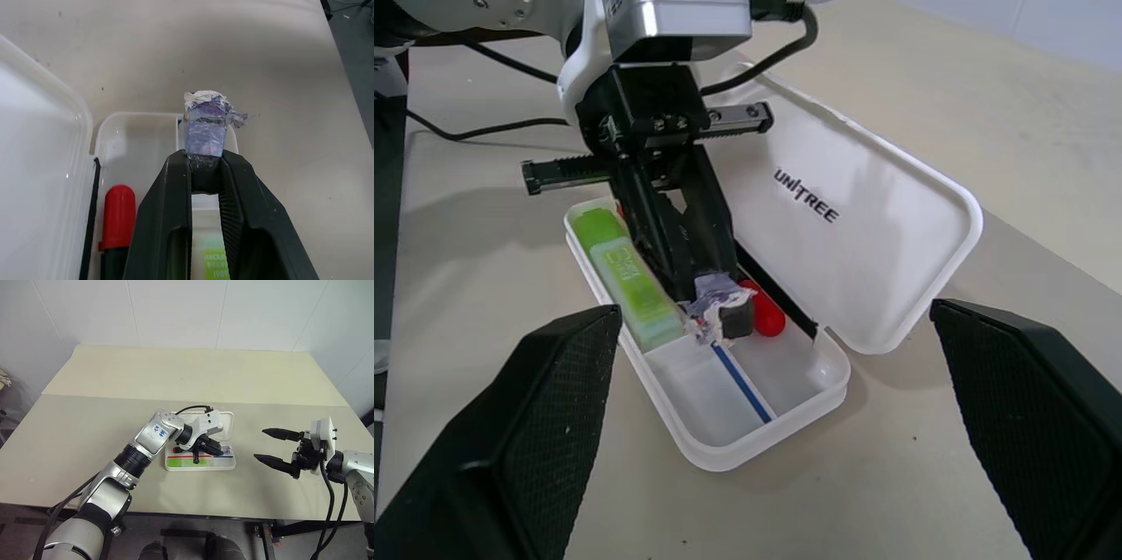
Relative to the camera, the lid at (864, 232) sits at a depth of 22.1 centimetres.
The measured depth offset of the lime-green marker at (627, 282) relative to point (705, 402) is 3.6 centimetres.
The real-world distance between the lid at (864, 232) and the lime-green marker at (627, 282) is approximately 12.7 centimetres.
